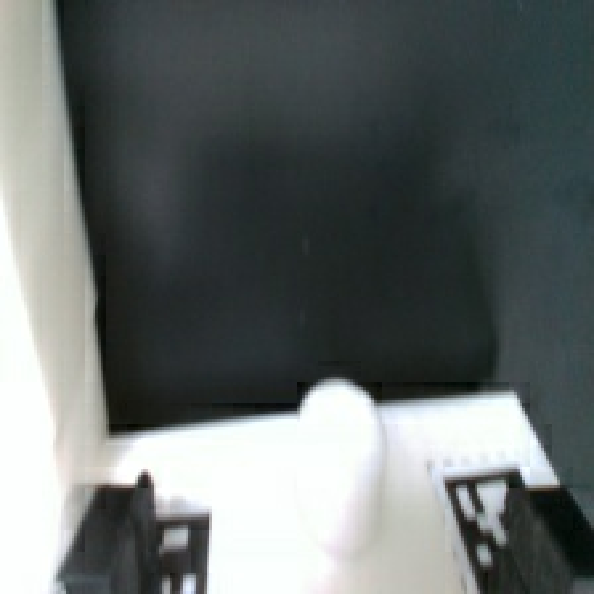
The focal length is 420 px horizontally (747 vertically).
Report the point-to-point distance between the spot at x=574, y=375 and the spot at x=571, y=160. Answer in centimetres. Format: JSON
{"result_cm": 4.1}

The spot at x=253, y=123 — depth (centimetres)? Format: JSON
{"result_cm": 9.0}

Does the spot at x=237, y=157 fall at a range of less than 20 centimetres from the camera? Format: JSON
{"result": true}

